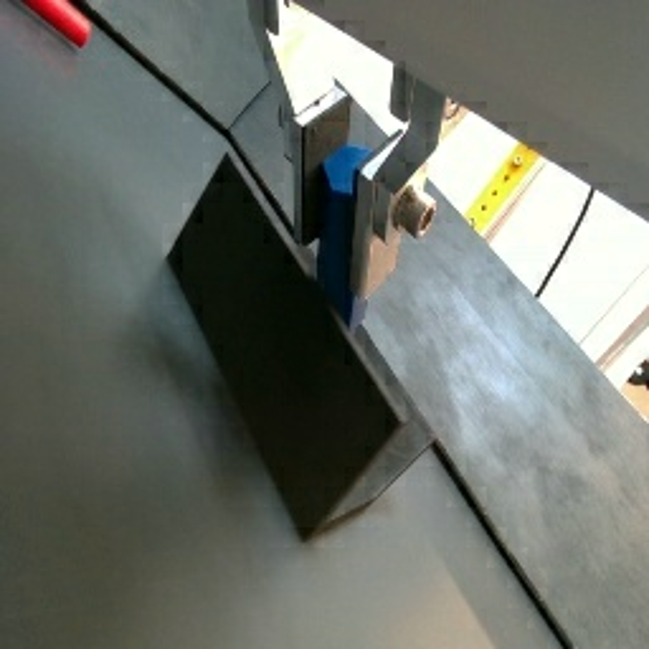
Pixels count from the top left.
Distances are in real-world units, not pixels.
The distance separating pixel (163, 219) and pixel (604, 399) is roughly 41.7 cm.
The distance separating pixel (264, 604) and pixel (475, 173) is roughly 55.5 cm.
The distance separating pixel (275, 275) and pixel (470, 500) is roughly 25.6 cm.
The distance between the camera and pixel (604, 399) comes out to 38.7 cm.
